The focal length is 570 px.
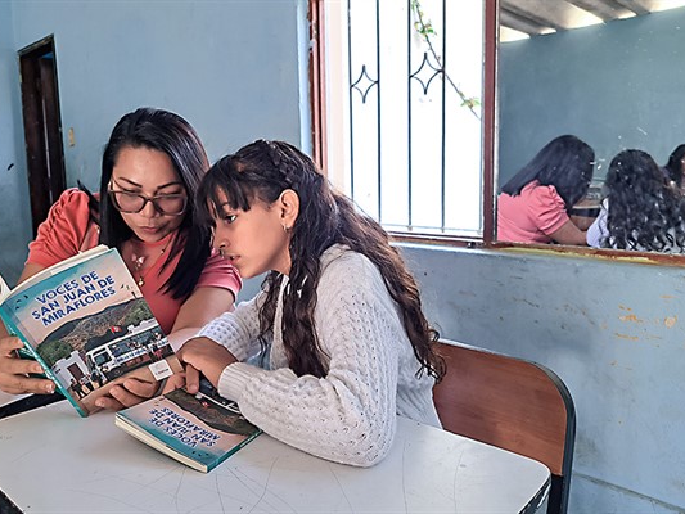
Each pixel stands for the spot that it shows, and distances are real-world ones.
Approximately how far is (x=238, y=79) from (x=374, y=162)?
1.95ft

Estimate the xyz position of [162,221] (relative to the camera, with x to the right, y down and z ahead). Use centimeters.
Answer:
(-39, -8, 123)

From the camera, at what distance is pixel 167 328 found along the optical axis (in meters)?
1.30

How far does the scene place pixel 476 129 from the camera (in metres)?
1.61

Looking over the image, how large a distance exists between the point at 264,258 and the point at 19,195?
10.3 feet

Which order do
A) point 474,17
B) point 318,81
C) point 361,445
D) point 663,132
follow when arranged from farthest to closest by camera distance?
point 318,81 > point 474,17 > point 663,132 > point 361,445

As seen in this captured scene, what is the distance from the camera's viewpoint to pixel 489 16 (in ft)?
4.74

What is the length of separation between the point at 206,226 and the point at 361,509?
23.7 inches

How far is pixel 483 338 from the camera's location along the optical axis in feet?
5.04

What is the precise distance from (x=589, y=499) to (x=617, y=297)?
0.51 meters

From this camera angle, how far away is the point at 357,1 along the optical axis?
1843 mm

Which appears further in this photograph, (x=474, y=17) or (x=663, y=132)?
(x=474, y=17)

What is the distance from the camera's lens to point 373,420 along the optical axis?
688mm

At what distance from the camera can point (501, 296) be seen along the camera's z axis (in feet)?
4.87

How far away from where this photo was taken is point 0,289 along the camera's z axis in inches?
30.4

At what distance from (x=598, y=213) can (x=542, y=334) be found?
0.32 meters

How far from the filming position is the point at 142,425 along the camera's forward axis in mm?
760

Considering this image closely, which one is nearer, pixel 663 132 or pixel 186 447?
pixel 186 447

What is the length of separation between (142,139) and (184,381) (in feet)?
1.75

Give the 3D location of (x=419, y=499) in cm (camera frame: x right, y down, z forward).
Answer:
(8, 26, 62)

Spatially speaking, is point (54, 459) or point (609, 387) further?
point (609, 387)

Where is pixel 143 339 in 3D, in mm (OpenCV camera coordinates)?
(-311, 129, 877)

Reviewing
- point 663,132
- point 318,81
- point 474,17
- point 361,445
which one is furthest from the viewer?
point 318,81
